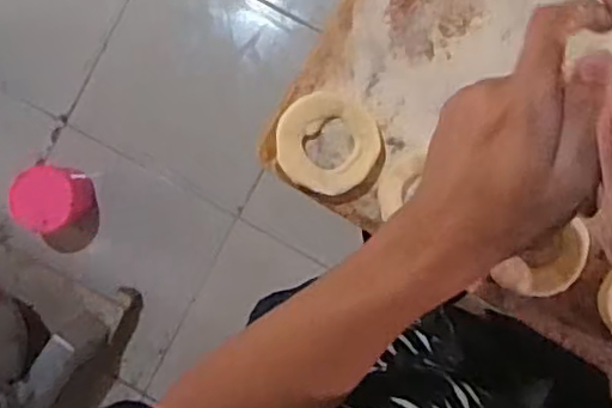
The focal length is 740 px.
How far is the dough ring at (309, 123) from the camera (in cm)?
50.4
